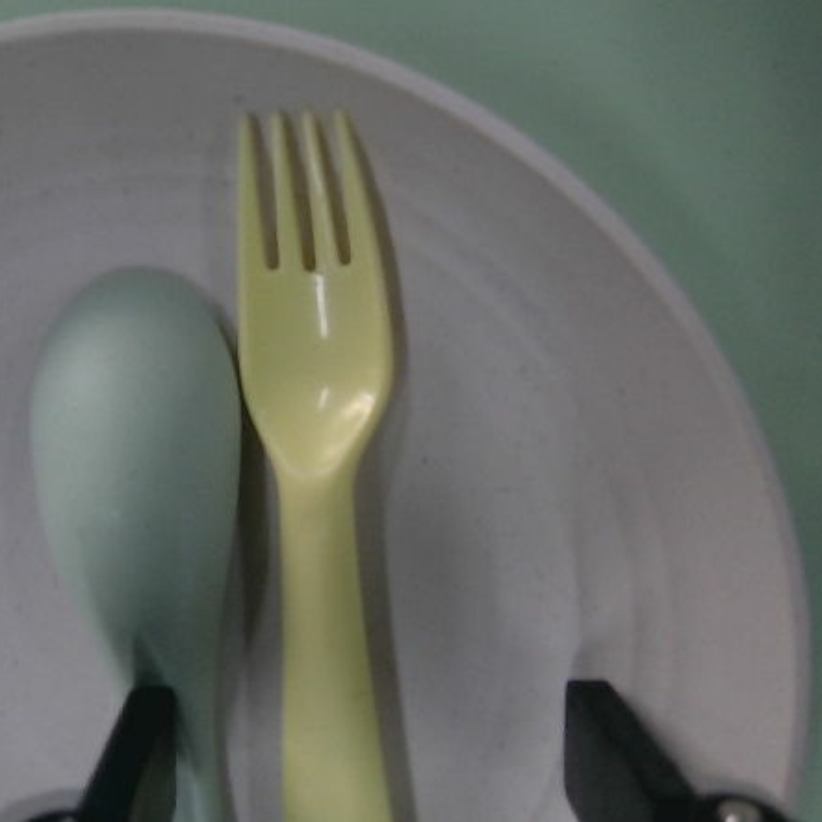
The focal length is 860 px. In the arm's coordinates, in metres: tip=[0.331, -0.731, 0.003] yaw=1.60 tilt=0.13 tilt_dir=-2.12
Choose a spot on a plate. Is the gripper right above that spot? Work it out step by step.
Plate: at (574, 516)
Spot straight below the gripper: (368, 723)
Gap right in the image ≈ 0.036 m
Gap up in the image ≈ 0.040 m
Image right, in the arm's axes = (cos(yaw), sin(yaw)) = (cos(1.60), sin(1.60)) = (-0.029, 1.000)
Image up, in the arm's axes = (-sin(yaw), cos(yaw)) = (-1.000, -0.029)
Move = gap right * image right + gap up * image up = 0.036 * (-0.029, 1.000) + 0.040 * (-1.000, -0.029) = (-0.041, 0.035) m
New position = tip + move = (0.331, -0.731) + (-0.041, 0.035) = (0.290, -0.696) m
Length of the move = sqrt((-0.041)^2 + 0.035^2) = 0.054 m
Lined up (within 0.02 m)? 0.054 >= 0.02, so no
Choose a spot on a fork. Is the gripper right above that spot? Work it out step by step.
Fork: at (314, 318)
Spot straight below the gripper: (368, 723)
Gap right in the image ≈ -0.006 m
Gap up in the image ≈ 0.074 m
Image right, in the arm's axes = (cos(yaw), sin(yaw)) = (cos(1.60), sin(1.60)) = (-0.029, 1.000)
Image up, in the arm's axes = (-sin(yaw), cos(yaw)) = (-1.000, -0.029)
Move = gap right * image right + gap up * image up = -0.006 * (-0.029, 1.000) + 0.074 * (-1.000, -0.029) = (-0.074, -0.008) m
New position = tip + move = (0.331, -0.731) + (-0.074, -0.008) = (0.257, -0.739) m
Length of the move = sqrt((-0.074)^2 + (-0.008)^2) = 0.074 m
Lined up (within 0.02 m)? 0.074 >= 0.02, so no
